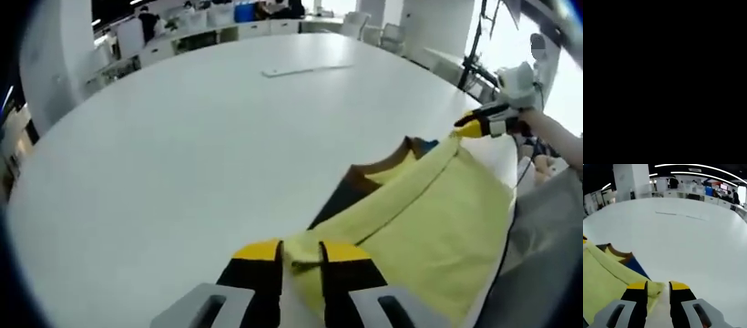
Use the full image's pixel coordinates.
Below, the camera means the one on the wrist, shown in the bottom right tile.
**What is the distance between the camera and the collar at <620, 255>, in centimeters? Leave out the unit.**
20.6

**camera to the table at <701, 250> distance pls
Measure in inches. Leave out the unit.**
8.3

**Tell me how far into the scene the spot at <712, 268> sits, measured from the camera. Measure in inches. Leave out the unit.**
6.5

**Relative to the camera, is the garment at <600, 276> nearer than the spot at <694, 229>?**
yes

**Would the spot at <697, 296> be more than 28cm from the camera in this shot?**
no

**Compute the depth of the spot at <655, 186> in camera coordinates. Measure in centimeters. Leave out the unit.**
200.9

